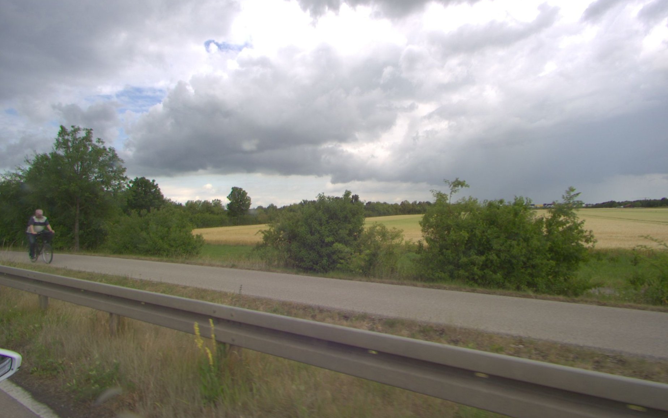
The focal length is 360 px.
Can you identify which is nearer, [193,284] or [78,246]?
[193,284]

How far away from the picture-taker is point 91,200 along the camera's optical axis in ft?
59.6

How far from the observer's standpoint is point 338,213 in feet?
35.2

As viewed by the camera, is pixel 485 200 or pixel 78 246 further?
pixel 78 246

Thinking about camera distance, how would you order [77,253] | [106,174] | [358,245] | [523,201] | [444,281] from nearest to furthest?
[523,201]
[444,281]
[358,245]
[77,253]
[106,174]

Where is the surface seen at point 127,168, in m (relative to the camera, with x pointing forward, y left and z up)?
(18.65, 10.76, 2.00)

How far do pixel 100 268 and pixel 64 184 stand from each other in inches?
347

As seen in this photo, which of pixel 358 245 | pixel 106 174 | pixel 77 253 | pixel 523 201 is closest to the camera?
pixel 523 201

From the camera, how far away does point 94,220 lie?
18.3 meters

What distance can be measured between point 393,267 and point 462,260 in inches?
95.5

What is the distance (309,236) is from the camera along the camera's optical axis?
10345 mm

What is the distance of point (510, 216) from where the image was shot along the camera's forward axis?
8470 mm

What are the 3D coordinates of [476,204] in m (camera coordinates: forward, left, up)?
(9.30, -3.73, 0.10)

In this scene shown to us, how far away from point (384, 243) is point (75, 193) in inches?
683

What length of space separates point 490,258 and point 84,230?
18.9m

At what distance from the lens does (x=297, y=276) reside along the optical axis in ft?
30.9

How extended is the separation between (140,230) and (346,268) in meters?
10.5

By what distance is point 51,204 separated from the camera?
1893 centimetres

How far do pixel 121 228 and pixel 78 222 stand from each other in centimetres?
307

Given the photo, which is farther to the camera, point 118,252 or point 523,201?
point 118,252

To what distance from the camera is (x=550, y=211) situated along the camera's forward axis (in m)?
8.25

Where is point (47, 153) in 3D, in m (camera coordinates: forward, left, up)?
(17.25, 13.80, 2.55)

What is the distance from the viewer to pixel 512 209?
341 inches
